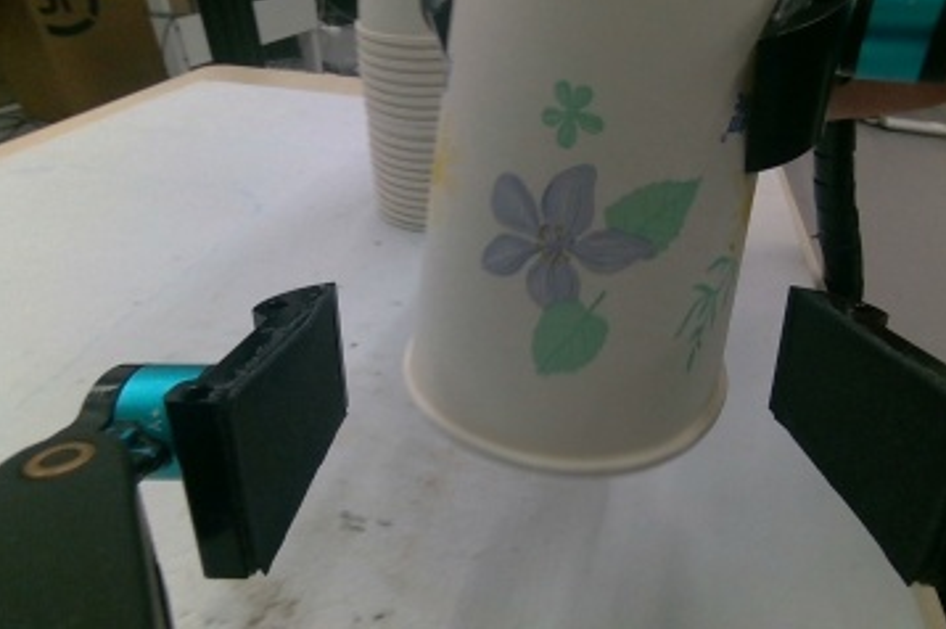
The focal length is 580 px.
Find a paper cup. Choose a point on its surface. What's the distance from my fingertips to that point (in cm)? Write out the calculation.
Where the fingertips would meet: at (556, 349), depth ≈ 11.4 cm
Paper cup: at (590, 196), depth ≈ 9.1 cm
Ahead = object depth − fingertip depth = 9.1 − 11.4 = -2.3 cm
Right of the fingertips ≈ 0.4 cm
Down from the fingertips ≈ -2.6 cm
Straight-line distance = √(ahead² + right² + down²) = √((-2.3)² + 0.4² + (-2.6)²) = 3.5 cm
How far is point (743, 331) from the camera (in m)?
0.260
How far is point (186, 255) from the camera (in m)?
0.294
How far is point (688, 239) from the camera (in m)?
0.095
